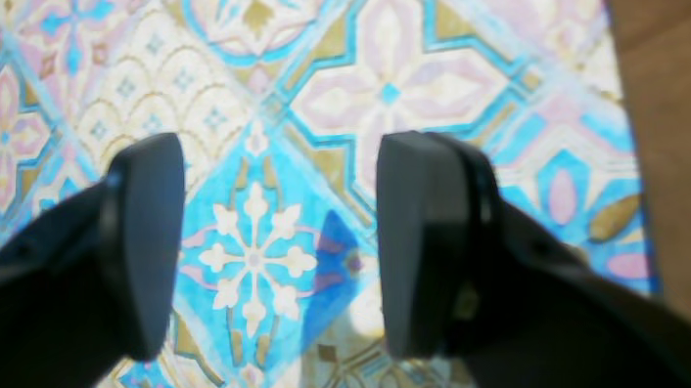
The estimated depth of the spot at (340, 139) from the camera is 0.22 meters.
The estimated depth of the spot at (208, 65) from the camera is 0.25 meters.
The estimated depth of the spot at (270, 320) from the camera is 0.23 meters.
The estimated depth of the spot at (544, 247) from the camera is 0.09 meters.
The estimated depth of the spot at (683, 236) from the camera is 0.17 meters.
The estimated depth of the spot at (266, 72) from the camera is 0.24 meters.
